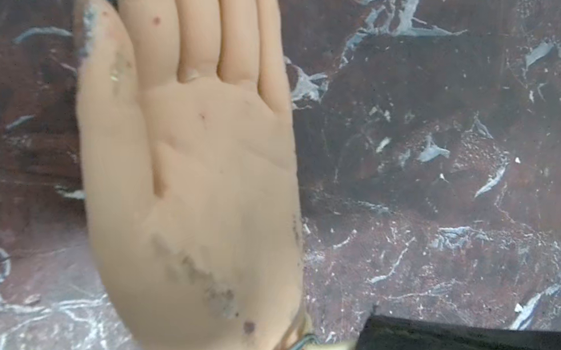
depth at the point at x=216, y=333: 10.7 centimeters
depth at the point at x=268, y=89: 14.0 centimeters
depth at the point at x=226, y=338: 10.9 centimeters
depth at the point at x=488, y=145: 25.6 centimeters
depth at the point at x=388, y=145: 20.8 centimeters
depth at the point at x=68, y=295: 12.9 centimeters
